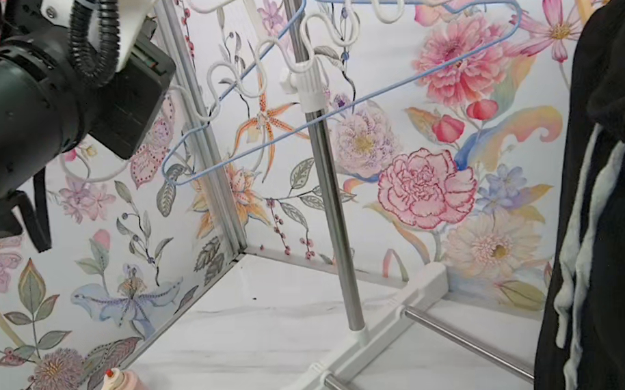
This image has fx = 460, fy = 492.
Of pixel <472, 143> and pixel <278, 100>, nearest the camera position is pixel <472, 143>.
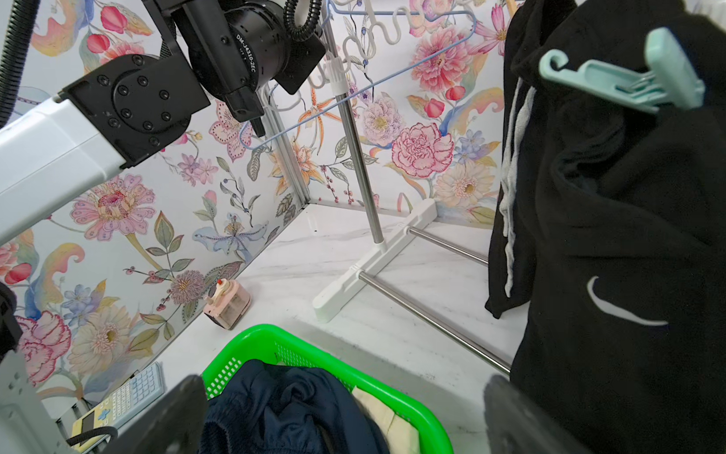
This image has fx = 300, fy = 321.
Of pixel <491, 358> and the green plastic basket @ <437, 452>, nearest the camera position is the green plastic basket @ <437, 452>.
